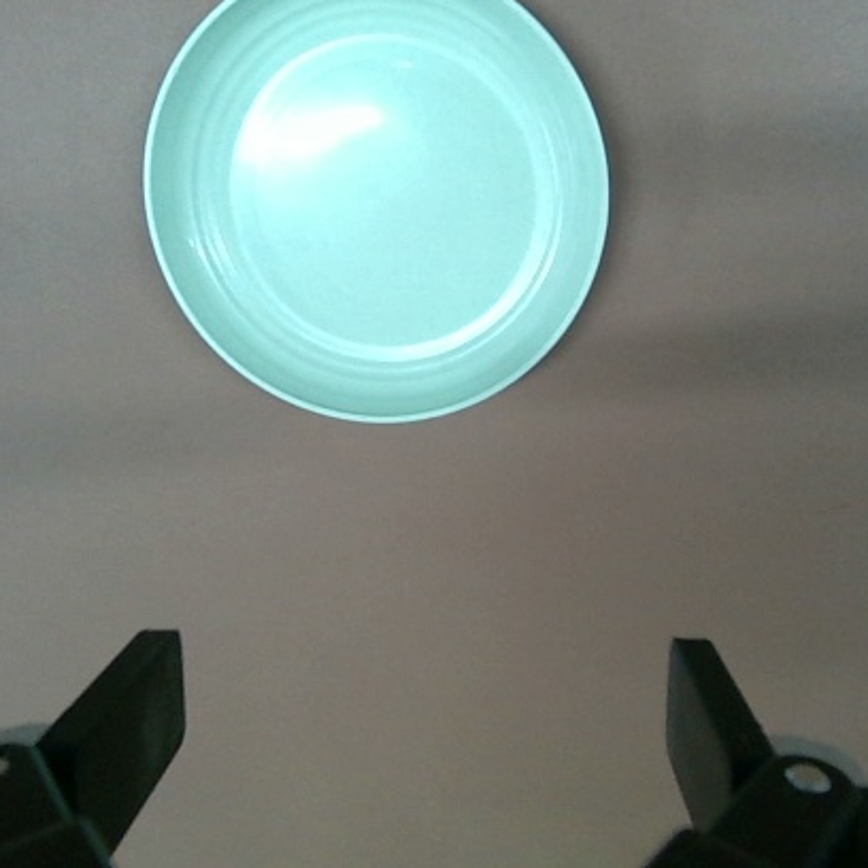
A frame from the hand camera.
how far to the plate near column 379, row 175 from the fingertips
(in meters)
Right now, the plate near column 379, row 175 is 0.255m from the gripper tips.
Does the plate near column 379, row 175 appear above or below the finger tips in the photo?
In the photo, the plate near column 379, row 175 is above the finger tips.
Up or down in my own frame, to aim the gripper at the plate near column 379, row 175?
In gripper coordinates, the vertical direction toward the plate near column 379, row 175 is up.
